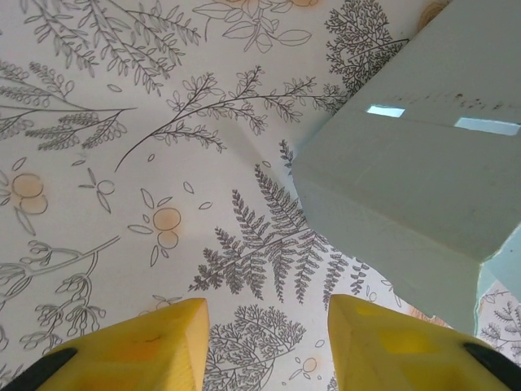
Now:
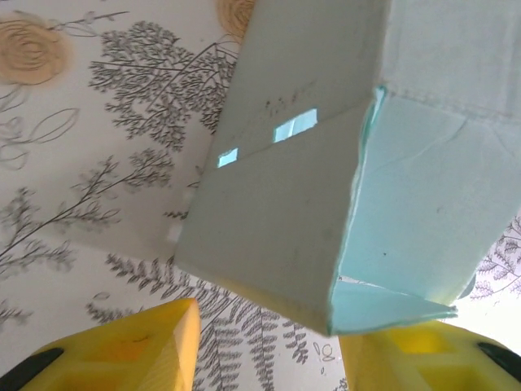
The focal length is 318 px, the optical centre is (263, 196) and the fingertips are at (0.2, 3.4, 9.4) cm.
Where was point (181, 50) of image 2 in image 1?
[386, 32]
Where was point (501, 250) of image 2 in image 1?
[520, 310]
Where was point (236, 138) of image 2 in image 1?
[404, 102]
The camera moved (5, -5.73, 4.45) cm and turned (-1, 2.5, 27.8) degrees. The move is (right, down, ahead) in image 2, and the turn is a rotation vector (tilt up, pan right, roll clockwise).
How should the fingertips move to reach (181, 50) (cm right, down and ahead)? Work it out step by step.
Match in image 1: (386, 32)
Lens distortion: small
Corrected for the turn = (386, 32) rotated by (1, -2.5, -27.8) degrees = (281, -9)
Parallax in x = 281 − 181 = 100 px
Pixels from centre = 281 − 263 = 18 px
Depth = (focal length × move right − pixels from centre × move ahead) ÷ parallax = (318 × 5 − 18 × 4.45) ÷ 100 = (1590 − 80.1) ÷ 100 = 1509.9 ÷ 100 = 15.1 cm
Right of the camera = (x − centre x) × depth ÷ focal length = (181 − 263) × 15.1 ÷ 318 = -3.9 cm
Down from the camera = (y − centre y) × depth ÷ focal length = (50 − 196) × 15.1 ÷ 318 = -6.9 cm
Offset = (right, down, depth) − fingertips = (-3.9, -6.9, 15.1) − (0.2, 3.4, 9.4) = (-4.1, -10.3, 5.7) cm
Between the fingers? no
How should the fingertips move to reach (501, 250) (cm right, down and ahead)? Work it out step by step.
Match in image 1: (520, 310)
Lens distortion: small
Corrected for the turn = (520, 310) rotated by (1, -2.5, -27.8) degrees = (519, 176)
Parallax in y = 176 − 250 = -74 px
Pixels from centre = 176 − 196 = -20 px
Depth = (focal length × move down − pixels from centre × move ahead) ÷ parallax = (318 × (-5.73) − (-20) × 4.45) ÷ (-74) = (-1822.14 − (-89)) ÷ (-74) = -1733.14 ÷ (-74) = 23.4 cm
Right of the camera ≈ 17.7 cm
Down from the camera ≈ 4.1 cm
Offset = (right, down, depth) − fingertips = (17.7, 4.1, 23.4) − (0.2, 3.4, 9.4) = (17.5, 0.7, 14.0) cm
Between the fingers? no
